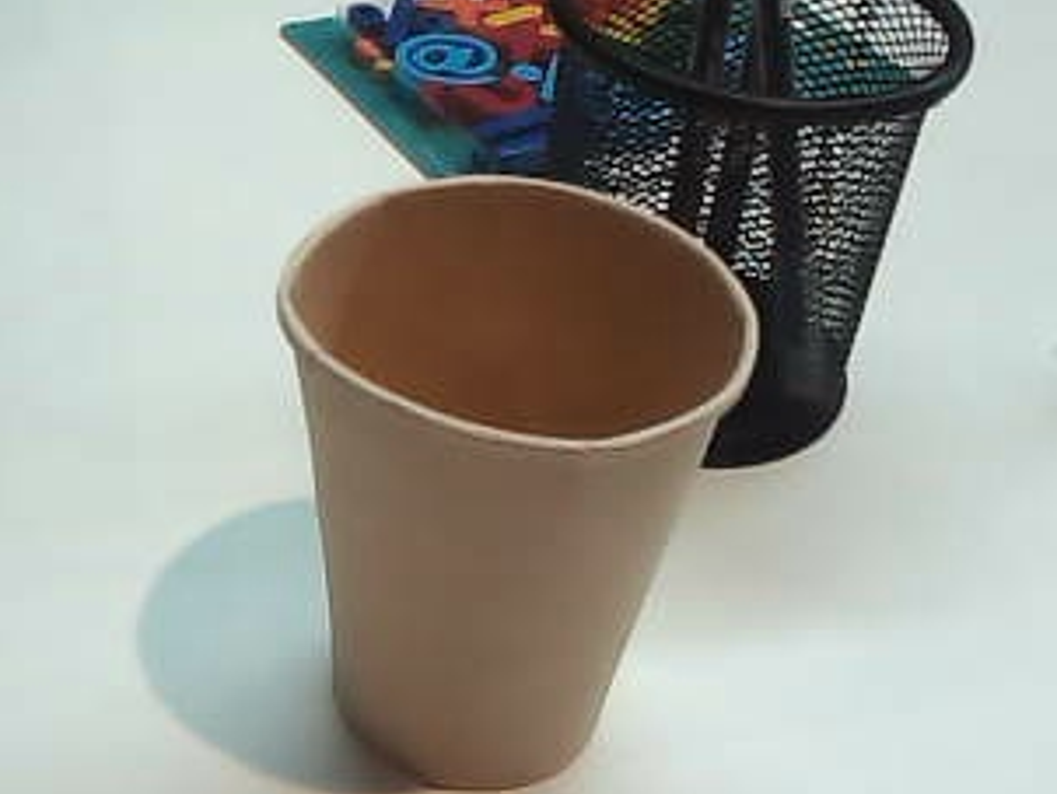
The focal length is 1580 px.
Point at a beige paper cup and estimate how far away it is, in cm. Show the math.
Position in the image: (523, 355)
Edges: (344, 713), (576, 189)
Span in pixels = √((576 - 344)² + (713 - 189)²) = 573 px
Actual span ≈ 10.6 cm
Depth = focal length × actual span / span in pixels = 1580 × 10.6 / 573 = 29.2 cm
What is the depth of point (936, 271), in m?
0.44
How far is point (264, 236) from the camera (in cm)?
43.2
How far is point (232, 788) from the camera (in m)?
0.29
